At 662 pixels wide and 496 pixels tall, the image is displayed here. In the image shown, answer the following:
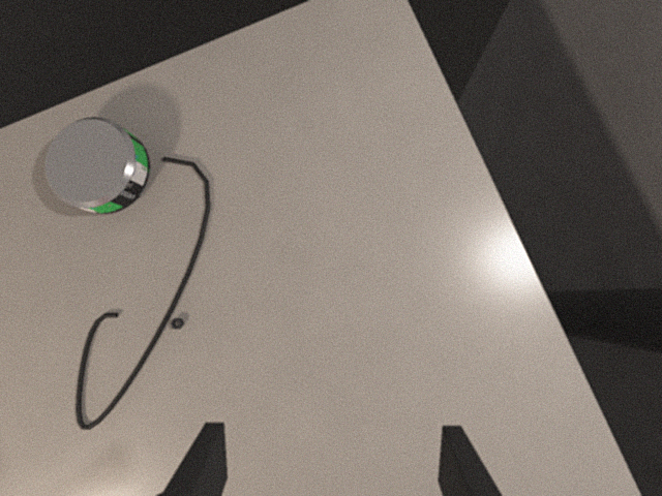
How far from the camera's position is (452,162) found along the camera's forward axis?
1.173 feet

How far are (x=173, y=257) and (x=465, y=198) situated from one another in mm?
277

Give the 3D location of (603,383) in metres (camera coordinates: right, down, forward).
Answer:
(0.487, 0.243, 0.693)

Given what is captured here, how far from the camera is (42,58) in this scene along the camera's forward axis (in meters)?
1.170

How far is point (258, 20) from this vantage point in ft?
3.719

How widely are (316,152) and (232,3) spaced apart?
1.040 meters

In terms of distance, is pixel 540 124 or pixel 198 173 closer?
pixel 198 173

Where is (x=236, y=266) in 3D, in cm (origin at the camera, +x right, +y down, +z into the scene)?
(-8.8, 1.7, 36.1)

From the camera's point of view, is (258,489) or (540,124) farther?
(540,124)

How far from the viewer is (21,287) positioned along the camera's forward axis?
37.3cm

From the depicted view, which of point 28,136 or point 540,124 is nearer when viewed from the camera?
point 28,136

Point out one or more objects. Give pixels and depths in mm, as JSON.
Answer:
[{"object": "nut", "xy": [174, 323], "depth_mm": 356}, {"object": "can", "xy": [97, 165], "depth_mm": 345}]

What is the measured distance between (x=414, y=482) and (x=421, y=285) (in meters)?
0.165

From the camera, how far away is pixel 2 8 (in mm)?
1202

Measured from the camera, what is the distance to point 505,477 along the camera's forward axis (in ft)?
1.057

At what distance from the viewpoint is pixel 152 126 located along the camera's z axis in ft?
1.259

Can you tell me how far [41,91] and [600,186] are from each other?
1429 mm

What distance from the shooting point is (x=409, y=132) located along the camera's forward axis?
364 mm
